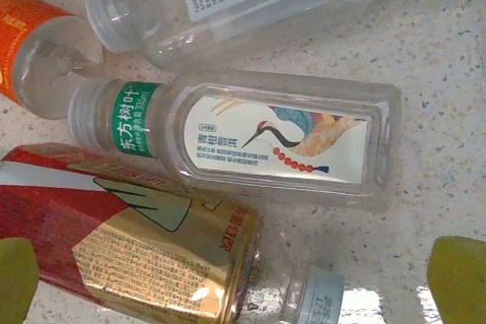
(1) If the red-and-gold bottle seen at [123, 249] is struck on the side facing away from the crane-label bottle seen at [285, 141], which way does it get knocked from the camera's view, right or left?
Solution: right
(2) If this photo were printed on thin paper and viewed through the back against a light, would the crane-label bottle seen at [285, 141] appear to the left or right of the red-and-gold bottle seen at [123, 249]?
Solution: left
